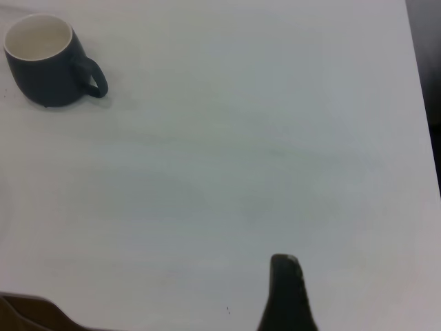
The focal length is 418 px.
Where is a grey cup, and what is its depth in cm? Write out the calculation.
Pixel: (44, 61)
Endpoints: (19, 87), (80, 44)
Size in the image = √((80 − 19)² + (87 − 44)²) = 75 px
True size ≈ 9.5 cm
Distance from the camera = focal length × true size ÷ size in the image = 418 × 9.5 ÷ 75 = 52.9 cm
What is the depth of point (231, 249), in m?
0.479
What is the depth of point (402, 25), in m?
0.668
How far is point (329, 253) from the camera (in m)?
0.481
